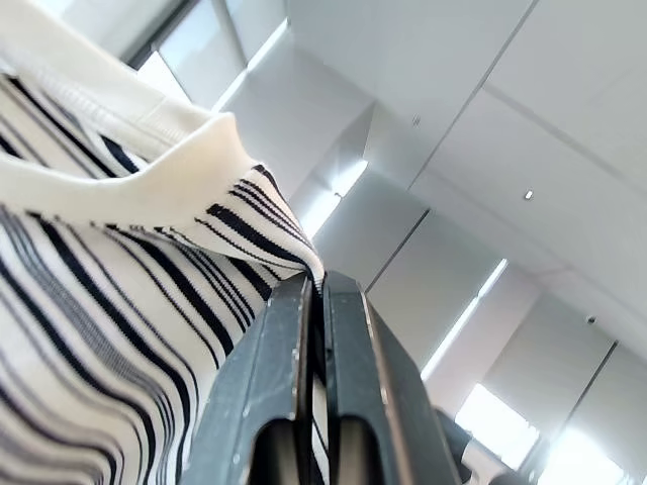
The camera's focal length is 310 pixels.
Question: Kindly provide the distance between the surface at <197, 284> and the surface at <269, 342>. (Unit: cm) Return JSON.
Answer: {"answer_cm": 4.8}

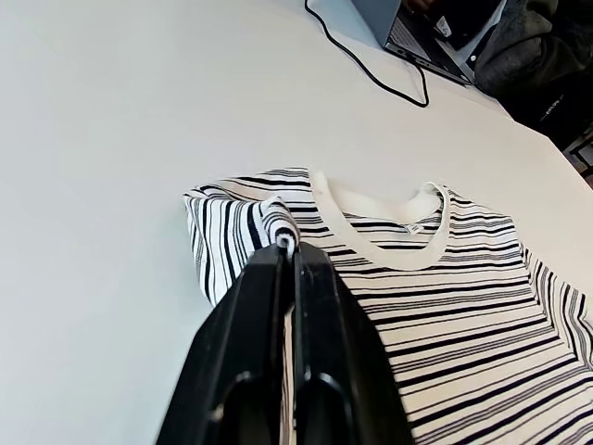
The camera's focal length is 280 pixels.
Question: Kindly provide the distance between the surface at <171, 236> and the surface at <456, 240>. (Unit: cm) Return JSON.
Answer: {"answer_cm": 23.9}

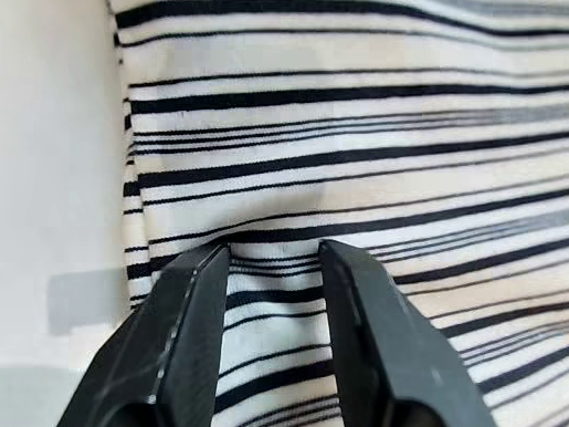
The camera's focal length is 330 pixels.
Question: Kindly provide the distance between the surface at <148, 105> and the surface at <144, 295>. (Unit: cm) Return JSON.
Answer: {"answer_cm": 5.3}

